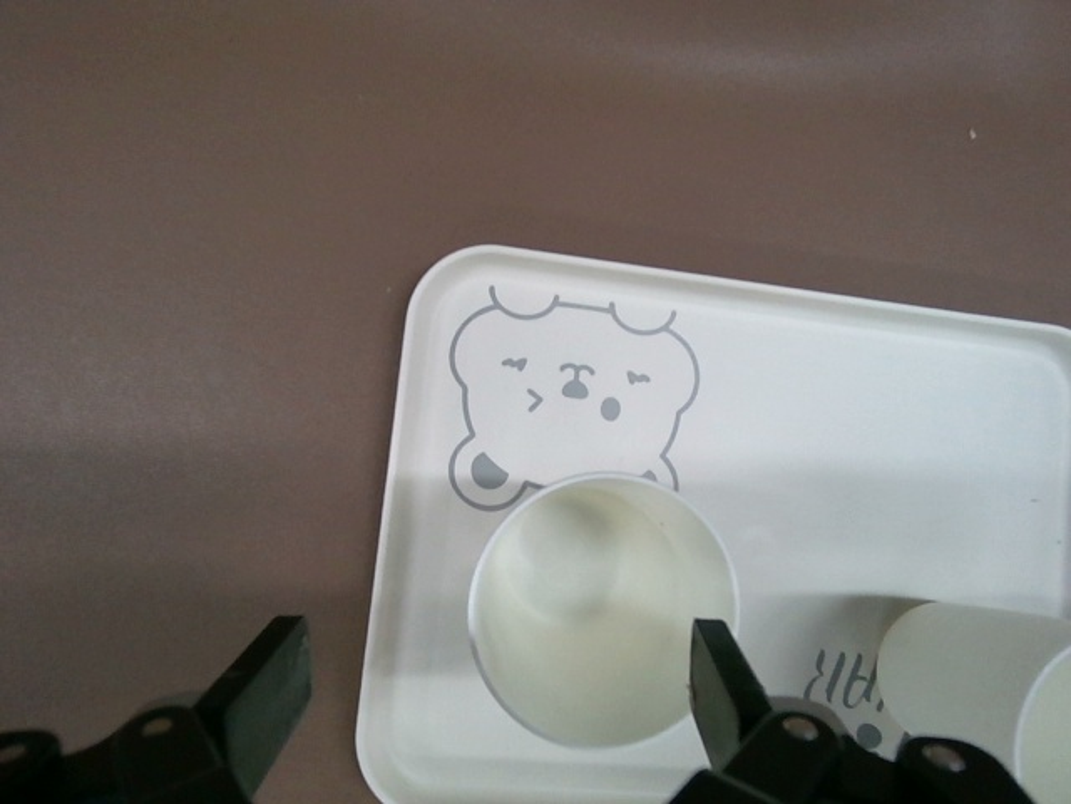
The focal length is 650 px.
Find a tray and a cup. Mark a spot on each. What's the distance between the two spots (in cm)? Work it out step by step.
Tray: at (872, 451), depth ≈ 28.0 cm
Cup: at (593, 582), depth ≈ 26.2 cm
Offset in the image plane ≈ 13.3 cm
Depth offset = 28.0 − 26.2 = 1.8 cm
Total distance = √(offset in the image plane² + depth offset²) = √(13.3² + 1.8²) = 13.4 cm
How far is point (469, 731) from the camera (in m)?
0.252
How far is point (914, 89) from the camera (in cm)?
29.6
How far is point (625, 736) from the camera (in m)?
0.178
